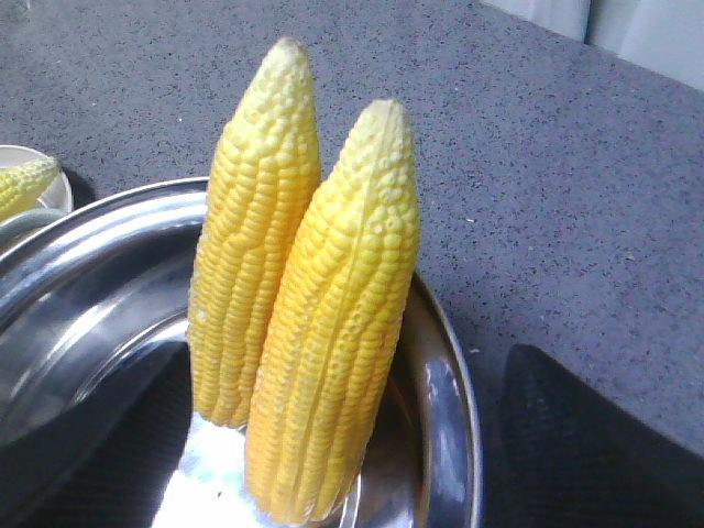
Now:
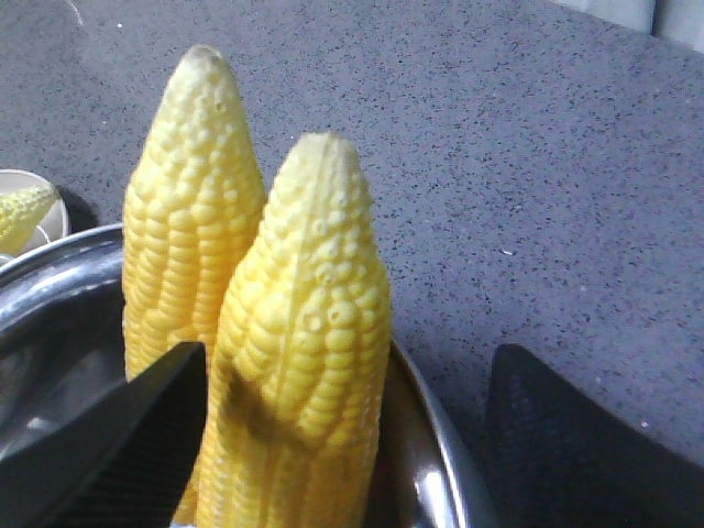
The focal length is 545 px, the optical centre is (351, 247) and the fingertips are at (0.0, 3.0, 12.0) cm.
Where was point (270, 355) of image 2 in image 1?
[345, 251]
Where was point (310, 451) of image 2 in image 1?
[363, 324]
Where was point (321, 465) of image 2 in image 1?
[369, 336]
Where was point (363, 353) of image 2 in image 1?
[404, 253]
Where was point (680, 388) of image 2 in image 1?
[604, 322]
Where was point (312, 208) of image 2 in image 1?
[380, 149]
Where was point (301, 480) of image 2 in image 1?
[354, 347]
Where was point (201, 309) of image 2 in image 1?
[273, 233]
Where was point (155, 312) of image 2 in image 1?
[237, 236]
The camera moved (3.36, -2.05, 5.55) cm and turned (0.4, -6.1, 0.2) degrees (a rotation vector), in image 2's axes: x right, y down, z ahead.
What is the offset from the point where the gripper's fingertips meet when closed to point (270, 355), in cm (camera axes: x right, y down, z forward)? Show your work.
Same point in image 1: (345, 251)
Lens distortion: small
With the camera's turn undone = (345, 251) rotated by (-0.4, 6.1, -0.2) degrees = (403, 255)
Disparity in x = 403 − 270 = 133 px
Pixels from centre = 403 − 351 = 52 px
Depth = (focal length × move right − pixels from centre × move ahead) ÷ disparity = (545 × 3.36 − 52 × 5.55) ÷ 133 = (1831.2 − 288.6) ÷ 133 = 1542.6 ÷ 133 = 11.6 cm
Right of the camera = (x − centre x) × depth ÷ focal length = (270 − 351) × 11.6 ÷ 545 = -1.7 cm
Down from the camera = (y − centre y) × depth ÷ focal length = (355 − 247) × 11.6 ÷ 545 = 2.3 cm
Offset = (right, down, depth) − fingertips = (-1.7, 2.3, 11.6) − (0.0, 3.0, 12.0) = (-1.7, -0.7, -0.4) cm
Between the fingers? yes
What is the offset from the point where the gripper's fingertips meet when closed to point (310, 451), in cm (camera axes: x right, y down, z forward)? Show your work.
Same point in image 1: (363, 324)
Lens distortion: small
With the camera's turn undone = (363, 324) rotated by (-0.4, 6.1, -0.2) degrees = (422, 328)
Disparity in y = 328 − 451 = -123 px
Pixels from centre = 328 − 247 = 81 px
Depth = (focal length × move down − pixels from centre × move ahead) ÷ disparity = (545 × (-2.05) − 81 × 5.55) ÷ (-123) = (-1117.25 − 449.55) ÷ (-123) = -1566.8 ÷ (-123) = 12.7 cm
Right of the camera = (x − centre x) × depth ÷ focal length = (310 − 351) × 12.7 ÷ 545 = -1.0 cm
Down from the camera = (y − centre y) × depth ÷ focal length = (451 − 247) × 12.7 ÷ 545 = 4.8 cm
Offset = (right, down, depth) − fingertips = (-1.0, 4.8, 12.7) − (0.0, 3.0, 12.0) = (-1.0, 1.8, 0.7) cm
Between the fingers? no
